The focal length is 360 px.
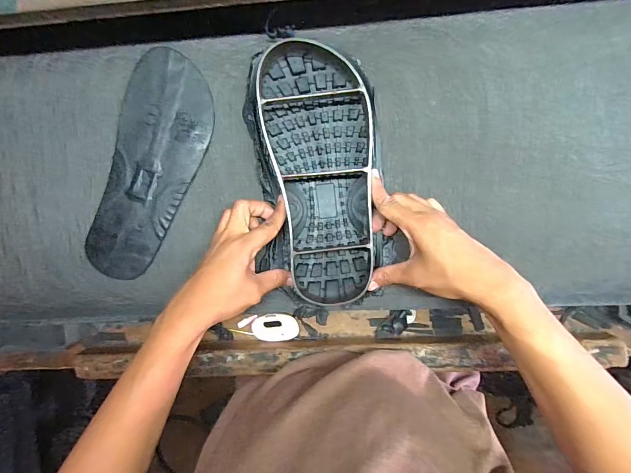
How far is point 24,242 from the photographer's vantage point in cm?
42.7

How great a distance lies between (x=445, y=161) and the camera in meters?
0.425

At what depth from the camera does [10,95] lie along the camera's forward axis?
41.1cm

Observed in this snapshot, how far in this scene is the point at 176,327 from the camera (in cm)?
35.0

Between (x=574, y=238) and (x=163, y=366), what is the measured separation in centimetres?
46.0

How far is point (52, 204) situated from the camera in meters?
0.425

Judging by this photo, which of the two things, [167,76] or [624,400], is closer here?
[624,400]

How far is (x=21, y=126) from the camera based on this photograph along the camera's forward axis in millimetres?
416

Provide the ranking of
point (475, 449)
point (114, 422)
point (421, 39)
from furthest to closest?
point (421, 39) > point (475, 449) > point (114, 422)

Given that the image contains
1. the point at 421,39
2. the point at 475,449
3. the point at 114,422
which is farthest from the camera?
the point at 421,39

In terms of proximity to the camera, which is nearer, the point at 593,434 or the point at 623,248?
the point at 593,434

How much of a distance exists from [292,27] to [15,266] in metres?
0.441

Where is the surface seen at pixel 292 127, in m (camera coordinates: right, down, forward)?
(-0.029, -0.126, 0.420)

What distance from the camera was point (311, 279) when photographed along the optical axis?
0.432 meters

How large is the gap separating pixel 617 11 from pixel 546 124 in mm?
126

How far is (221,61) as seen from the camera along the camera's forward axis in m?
0.411

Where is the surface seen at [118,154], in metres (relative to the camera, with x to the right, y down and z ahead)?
(-0.237, -0.098, 0.418)

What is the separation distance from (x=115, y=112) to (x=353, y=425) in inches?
16.72

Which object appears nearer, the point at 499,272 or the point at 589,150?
the point at 499,272

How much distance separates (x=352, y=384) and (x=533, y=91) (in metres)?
0.370

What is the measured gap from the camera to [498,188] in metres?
0.427

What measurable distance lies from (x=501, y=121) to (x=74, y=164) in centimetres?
50.2

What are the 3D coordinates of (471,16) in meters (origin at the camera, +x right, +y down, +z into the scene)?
(0.165, -0.236, 0.402)
